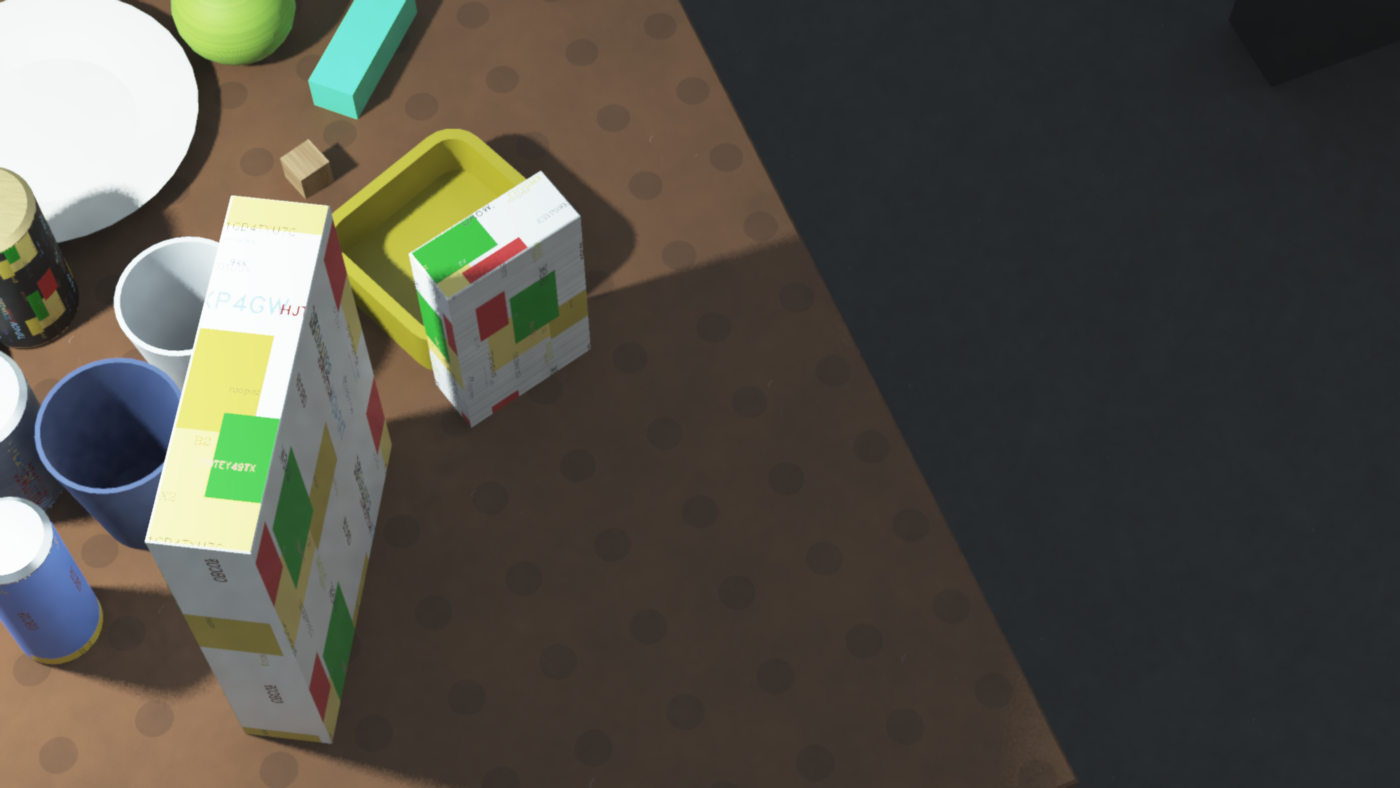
The box near (504,298) sits 4ft from the camera.
The distance from the camera to the can near (43,588) is 4ft.
In the real scene, the box near (504,298) and the can near (43,588) are separated by 1ft, point to point.
Relative to the camera, point (559,368) sits at a depth of 5ft.
Measured in 3D, the distance from point (87,89) to the cup near (110,441) is 1ft.
From the lens, the block near (307,169) is about 5ft away.
